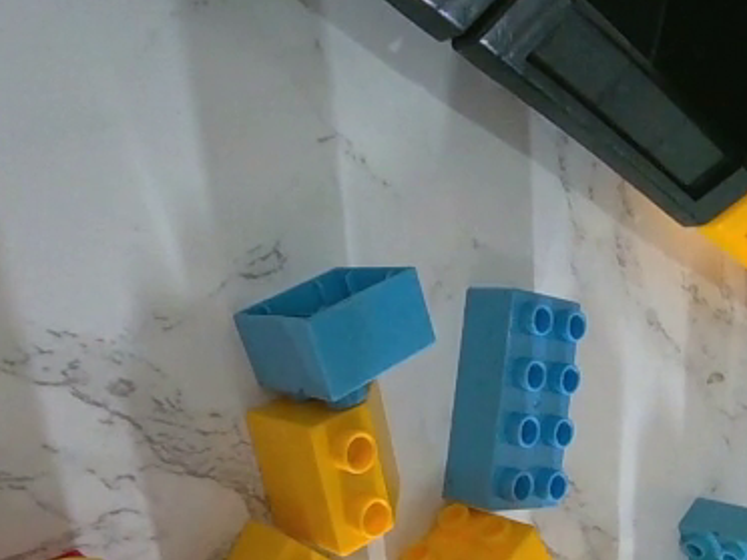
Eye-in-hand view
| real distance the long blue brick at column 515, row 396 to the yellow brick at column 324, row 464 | 7.3 cm. |
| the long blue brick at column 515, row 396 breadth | 3.6 cm. |
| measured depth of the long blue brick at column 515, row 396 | 22.6 cm. |
